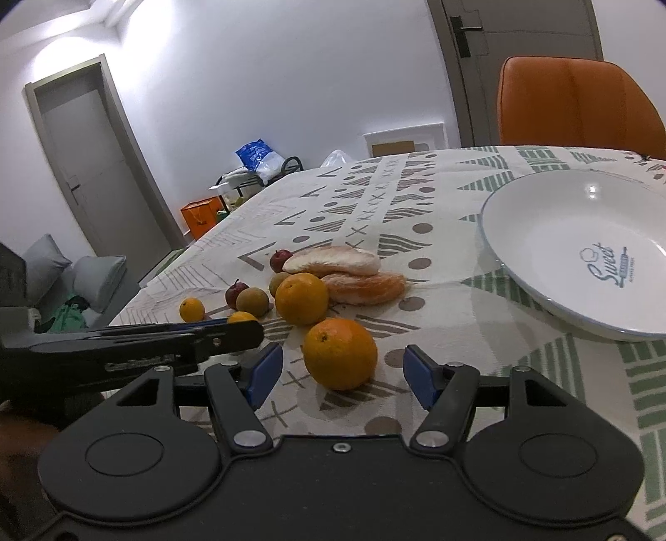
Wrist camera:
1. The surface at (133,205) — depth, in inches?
87.3in.
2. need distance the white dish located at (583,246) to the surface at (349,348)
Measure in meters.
0.200m.
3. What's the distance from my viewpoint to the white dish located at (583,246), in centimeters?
19.1cm.
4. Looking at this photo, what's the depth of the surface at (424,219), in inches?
11.2in.
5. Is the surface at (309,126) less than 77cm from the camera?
No.
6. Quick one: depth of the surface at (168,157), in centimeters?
224.1cm.
